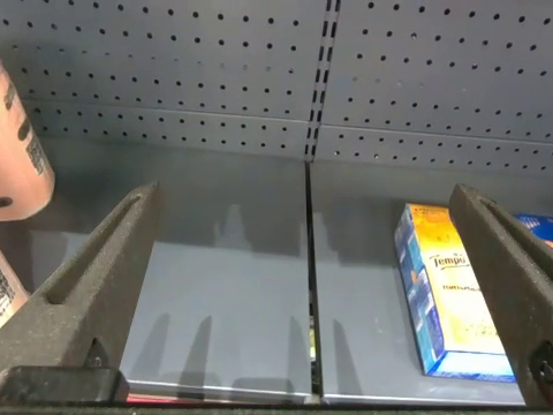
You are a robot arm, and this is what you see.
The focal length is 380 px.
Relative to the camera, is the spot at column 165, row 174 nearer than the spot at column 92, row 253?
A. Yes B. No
B.
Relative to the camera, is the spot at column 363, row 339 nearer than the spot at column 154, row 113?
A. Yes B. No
A.
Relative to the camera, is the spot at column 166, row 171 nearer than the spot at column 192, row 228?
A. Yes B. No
B.
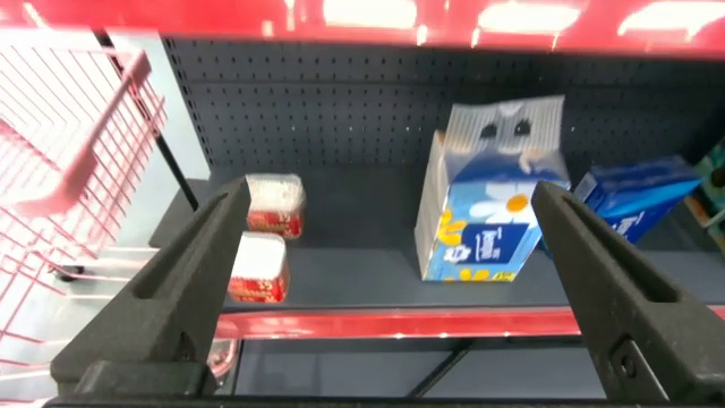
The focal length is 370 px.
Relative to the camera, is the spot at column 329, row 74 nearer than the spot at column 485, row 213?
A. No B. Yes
A.
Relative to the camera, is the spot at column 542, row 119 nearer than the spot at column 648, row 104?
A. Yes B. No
A.
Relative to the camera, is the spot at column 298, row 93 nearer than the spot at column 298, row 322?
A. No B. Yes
A.
